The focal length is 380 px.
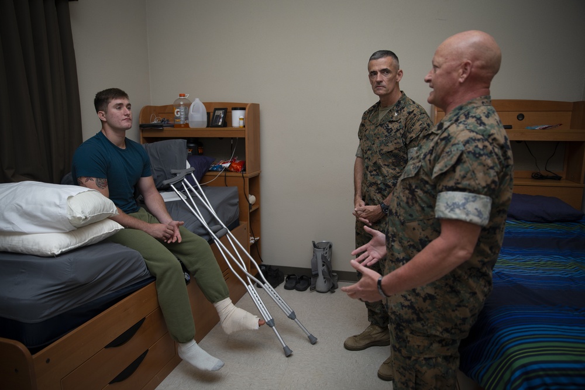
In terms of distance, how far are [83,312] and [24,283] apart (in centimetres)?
23

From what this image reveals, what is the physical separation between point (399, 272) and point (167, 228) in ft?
4.63

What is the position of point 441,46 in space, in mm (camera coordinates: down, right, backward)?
(-423, 424, -1095)

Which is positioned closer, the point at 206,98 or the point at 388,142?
the point at 388,142

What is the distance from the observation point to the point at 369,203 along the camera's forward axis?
2.20m

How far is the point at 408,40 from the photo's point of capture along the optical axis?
9.62 feet

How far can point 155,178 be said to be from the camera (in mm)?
2732

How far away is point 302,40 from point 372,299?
2.51m

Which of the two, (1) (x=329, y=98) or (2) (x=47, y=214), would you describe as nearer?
(2) (x=47, y=214)

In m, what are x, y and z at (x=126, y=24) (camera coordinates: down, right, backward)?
(-1.38, -1.34, -3.11)

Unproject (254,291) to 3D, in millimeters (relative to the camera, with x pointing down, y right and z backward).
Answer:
(573, -224, -2283)

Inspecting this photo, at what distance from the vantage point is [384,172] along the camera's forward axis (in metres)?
2.07

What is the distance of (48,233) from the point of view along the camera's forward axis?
1444 millimetres

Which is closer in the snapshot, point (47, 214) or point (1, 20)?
point (47, 214)

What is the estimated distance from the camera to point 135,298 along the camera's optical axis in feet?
5.68

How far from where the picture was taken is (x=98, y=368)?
1532 millimetres

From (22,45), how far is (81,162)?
2.89 feet

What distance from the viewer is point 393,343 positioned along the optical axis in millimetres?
1305

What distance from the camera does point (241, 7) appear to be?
3.18 meters

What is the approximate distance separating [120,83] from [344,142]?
73.1 inches

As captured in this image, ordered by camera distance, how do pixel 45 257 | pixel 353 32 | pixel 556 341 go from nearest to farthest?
pixel 556 341 < pixel 45 257 < pixel 353 32

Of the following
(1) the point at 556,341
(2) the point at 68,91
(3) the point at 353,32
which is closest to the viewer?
(1) the point at 556,341

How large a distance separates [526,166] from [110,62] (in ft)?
10.9
